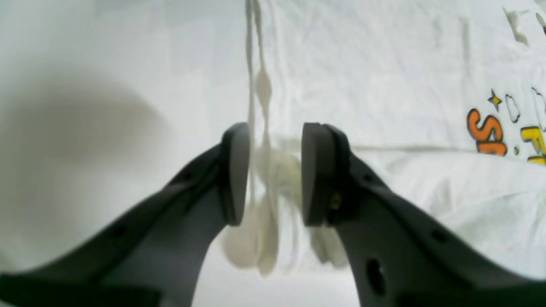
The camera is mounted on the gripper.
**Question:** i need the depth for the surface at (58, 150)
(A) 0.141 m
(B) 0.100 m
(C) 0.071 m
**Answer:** A

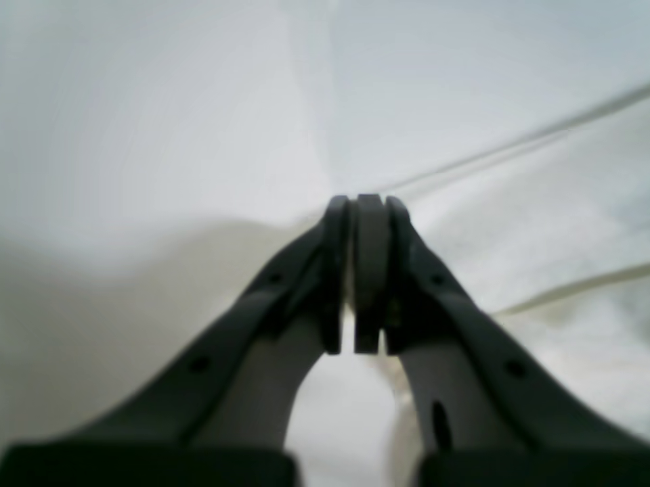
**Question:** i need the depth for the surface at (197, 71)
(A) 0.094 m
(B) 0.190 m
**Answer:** B

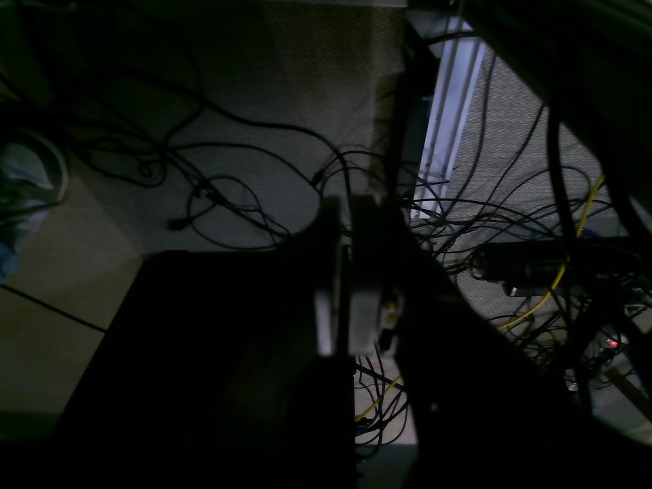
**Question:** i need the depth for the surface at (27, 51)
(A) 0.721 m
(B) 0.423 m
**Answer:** A

